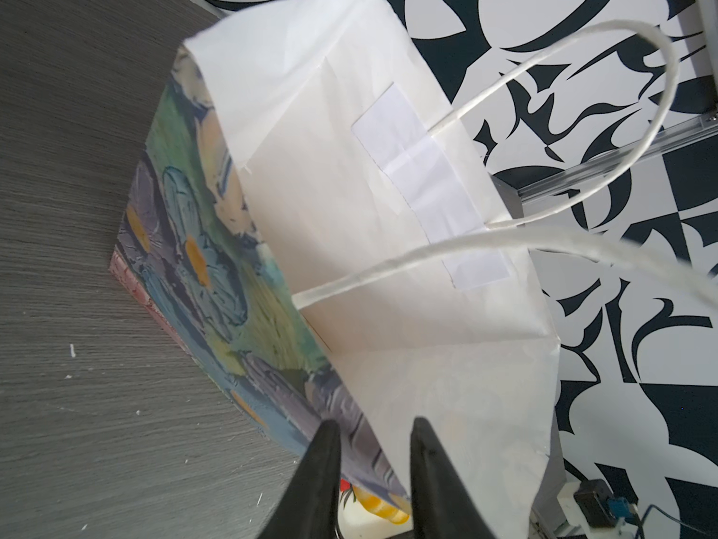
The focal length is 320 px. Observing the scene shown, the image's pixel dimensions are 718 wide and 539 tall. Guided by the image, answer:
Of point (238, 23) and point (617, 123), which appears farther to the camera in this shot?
point (617, 123)

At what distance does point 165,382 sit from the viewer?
0.293 meters

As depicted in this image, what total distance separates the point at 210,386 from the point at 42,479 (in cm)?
11.9

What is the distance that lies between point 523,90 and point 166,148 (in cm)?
64.8

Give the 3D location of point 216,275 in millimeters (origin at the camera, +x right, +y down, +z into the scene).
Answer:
(-53, 2, 120)

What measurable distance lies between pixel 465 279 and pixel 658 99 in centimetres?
70.0

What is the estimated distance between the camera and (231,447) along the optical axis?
1.033 ft

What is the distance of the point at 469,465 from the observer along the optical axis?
6.46 inches

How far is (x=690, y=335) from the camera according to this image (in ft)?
2.043

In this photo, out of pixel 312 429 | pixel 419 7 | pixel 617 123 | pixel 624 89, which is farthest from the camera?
pixel 617 123

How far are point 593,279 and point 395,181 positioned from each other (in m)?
0.786

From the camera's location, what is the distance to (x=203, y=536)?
288 millimetres

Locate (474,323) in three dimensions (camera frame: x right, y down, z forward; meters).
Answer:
(0.083, 0.036, 0.226)

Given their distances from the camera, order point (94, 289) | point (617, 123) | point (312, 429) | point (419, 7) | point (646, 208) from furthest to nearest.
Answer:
point (646, 208) > point (617, 123) > point (419, 7) > point (94, 289) > point (312, 429)

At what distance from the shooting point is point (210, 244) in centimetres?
11.1

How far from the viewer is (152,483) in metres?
0.274

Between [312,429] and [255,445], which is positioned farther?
[255,445]

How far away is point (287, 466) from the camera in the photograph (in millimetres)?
344

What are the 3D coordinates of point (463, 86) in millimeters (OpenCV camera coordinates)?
(186, -304, 554)

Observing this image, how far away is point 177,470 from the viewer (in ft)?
0.938

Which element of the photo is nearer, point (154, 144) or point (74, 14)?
point (154, 144)

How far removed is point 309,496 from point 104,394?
0.939 ft

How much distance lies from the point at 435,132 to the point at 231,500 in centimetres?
34.7
